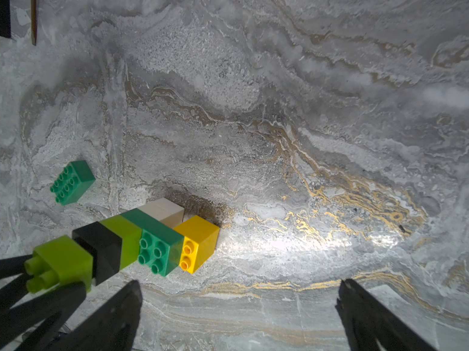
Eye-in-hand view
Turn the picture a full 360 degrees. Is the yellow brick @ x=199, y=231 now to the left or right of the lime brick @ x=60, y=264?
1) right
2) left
1
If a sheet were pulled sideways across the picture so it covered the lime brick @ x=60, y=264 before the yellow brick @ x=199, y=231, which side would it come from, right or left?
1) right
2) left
2
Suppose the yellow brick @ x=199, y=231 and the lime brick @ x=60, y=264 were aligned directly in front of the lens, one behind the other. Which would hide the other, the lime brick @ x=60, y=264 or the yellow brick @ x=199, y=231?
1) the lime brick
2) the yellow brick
1
